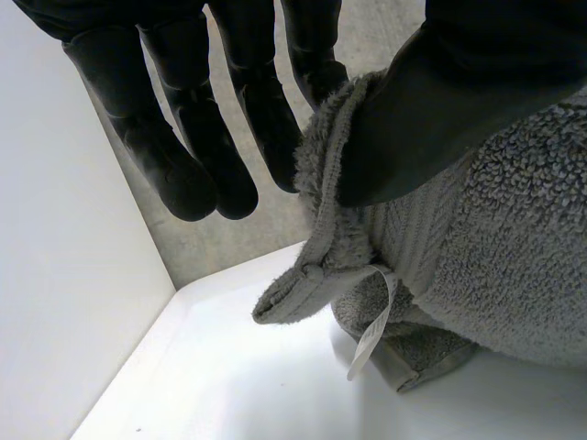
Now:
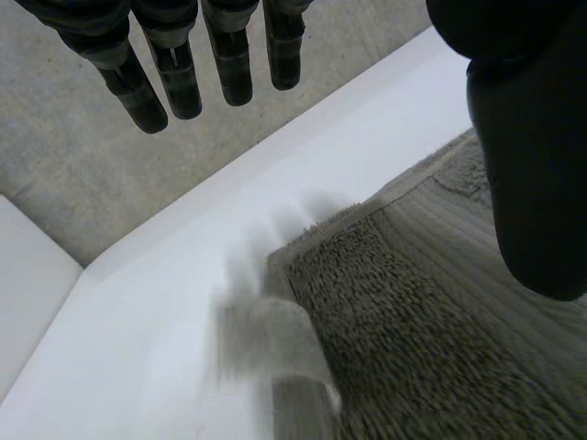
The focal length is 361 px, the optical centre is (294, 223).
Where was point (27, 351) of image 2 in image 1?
[139, 335]
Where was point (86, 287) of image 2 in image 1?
[181, 303]
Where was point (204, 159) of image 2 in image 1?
[286, 232]
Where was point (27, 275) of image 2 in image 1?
[146, 283]
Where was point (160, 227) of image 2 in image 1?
[243, 274]
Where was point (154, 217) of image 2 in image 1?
[238, 266]
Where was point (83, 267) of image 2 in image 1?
[176, 289]
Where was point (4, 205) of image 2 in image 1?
[144, 231]
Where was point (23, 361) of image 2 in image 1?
[137, 341]
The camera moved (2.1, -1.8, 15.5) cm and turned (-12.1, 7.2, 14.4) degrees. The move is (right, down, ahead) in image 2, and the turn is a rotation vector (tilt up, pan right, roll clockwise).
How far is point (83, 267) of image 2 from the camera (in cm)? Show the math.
In image 1: (176, 289)
Lens distortion: small
Corrected for the turn = (176, 289) rotated by (12.1, -7.2, -14.4) degrees = (139, 248)
Parallax in x = 139 - 83 = 56 px
Pixels from centre = 139 - 294 = -155 px
Depth = (focal length * move right - pixels from centre * move ahead) / parallax = (361 * 2.1 - (-155) * 15.5) / 56 = (758.1 - (-2402.5)) / 56 = 3160.6 / 56 = 56.4 cm
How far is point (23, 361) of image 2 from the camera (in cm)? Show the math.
In image 1: (137, 341)
Lens distortion: small
Corrected for the turn = (137, 341) rotated by (12.1, -7.2, -14.4) degrees = (117, 306)
Parallax in x = 117 - 23 = 94 px
Pixels from centre = 117 - 294 = -177 px
Depth = (focal length * move right - pixels from centre * move ahead) / parallax = (361 * 2.1 - (-177) * 15.5) / 94 = (758.1 - (-2743.5)) / 94 = 3501.6 / 94 = 37.3 cm
